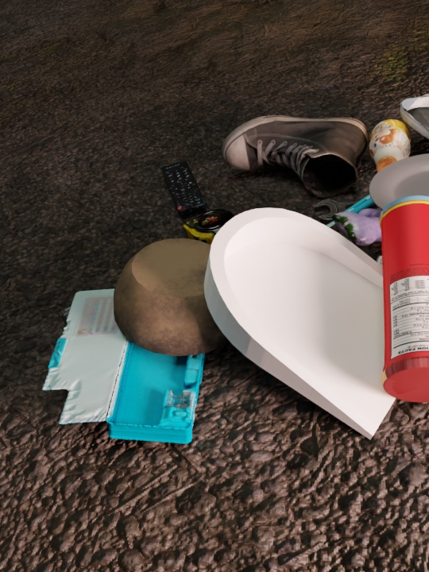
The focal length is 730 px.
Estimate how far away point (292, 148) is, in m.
1.087
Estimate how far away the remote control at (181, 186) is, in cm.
119.2
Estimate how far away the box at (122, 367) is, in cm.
85.8
